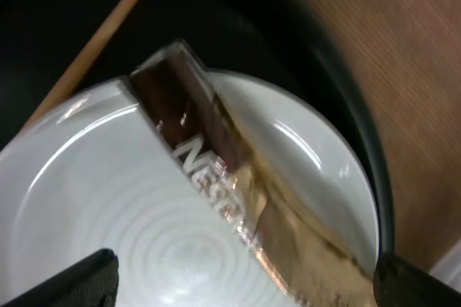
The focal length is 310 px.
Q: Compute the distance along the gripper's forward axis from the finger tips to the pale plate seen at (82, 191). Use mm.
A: around 45 millimetres
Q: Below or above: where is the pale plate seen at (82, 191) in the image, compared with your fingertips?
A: above
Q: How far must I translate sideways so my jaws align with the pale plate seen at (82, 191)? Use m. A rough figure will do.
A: 0.07 metres left
